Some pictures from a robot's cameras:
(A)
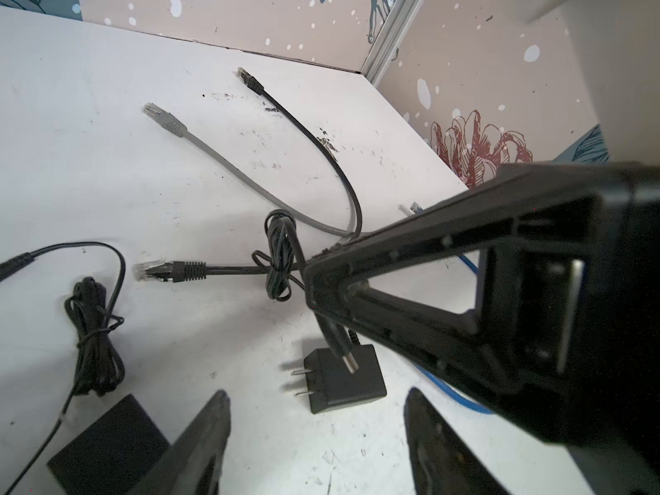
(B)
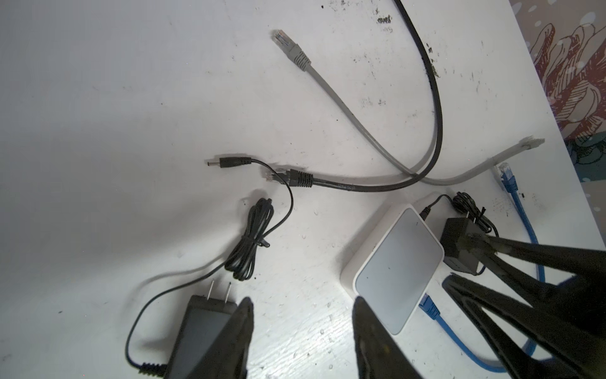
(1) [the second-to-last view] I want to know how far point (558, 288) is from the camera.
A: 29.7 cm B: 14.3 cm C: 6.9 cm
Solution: C
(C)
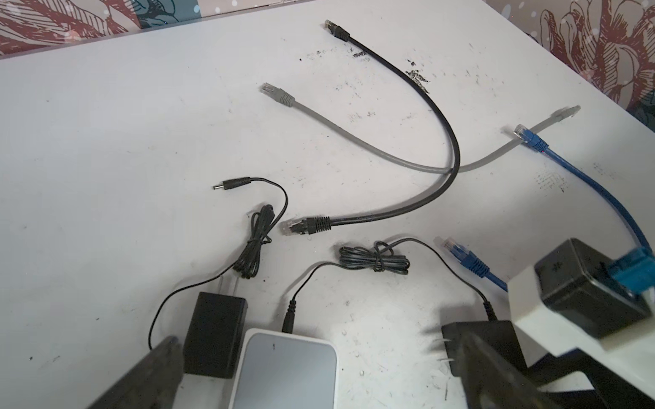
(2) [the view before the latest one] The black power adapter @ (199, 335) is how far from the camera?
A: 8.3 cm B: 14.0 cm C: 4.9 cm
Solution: B
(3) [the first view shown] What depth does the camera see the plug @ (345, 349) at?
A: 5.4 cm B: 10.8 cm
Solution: B
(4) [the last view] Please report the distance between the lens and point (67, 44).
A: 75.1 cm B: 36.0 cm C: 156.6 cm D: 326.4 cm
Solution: B
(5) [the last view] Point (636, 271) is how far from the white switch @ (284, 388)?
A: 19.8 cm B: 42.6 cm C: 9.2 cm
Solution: A
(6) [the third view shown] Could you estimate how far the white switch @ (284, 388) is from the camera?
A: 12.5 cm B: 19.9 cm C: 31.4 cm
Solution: B
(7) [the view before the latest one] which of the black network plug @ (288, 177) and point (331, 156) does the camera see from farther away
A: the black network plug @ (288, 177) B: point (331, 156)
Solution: B
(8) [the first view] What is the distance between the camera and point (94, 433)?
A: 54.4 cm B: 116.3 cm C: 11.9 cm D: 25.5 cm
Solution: C
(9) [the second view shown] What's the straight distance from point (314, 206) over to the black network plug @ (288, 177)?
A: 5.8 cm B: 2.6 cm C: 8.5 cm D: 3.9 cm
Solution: D
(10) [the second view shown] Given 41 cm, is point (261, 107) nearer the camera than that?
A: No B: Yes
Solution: B
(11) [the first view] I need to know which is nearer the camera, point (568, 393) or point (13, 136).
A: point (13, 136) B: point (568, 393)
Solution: B
